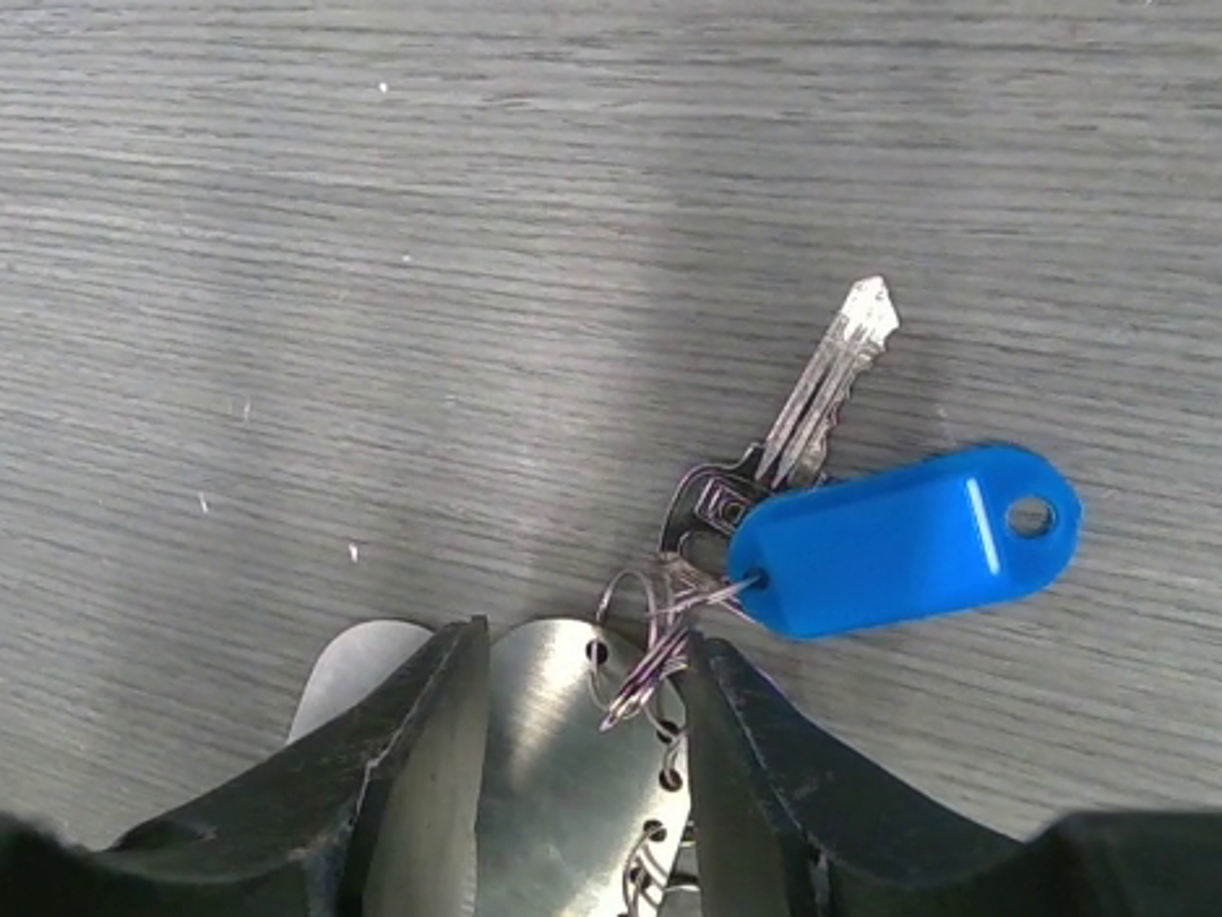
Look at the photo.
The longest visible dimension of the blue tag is 4.3cm.
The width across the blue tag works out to 2.0cm.
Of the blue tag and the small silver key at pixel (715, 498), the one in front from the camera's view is the blue tag.
